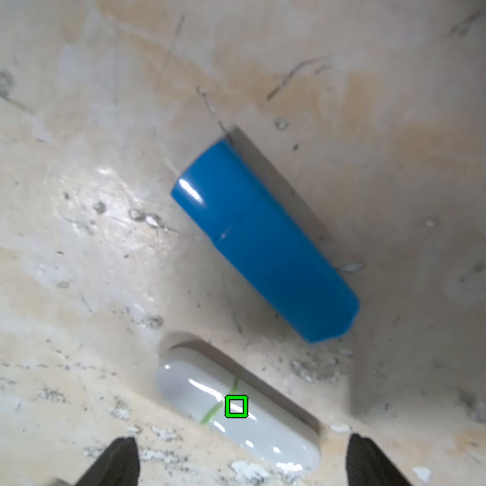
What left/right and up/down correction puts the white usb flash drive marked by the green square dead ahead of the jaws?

right 0.2 cm and up 1.1 cm

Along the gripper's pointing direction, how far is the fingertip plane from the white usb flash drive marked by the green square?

0.8 cm

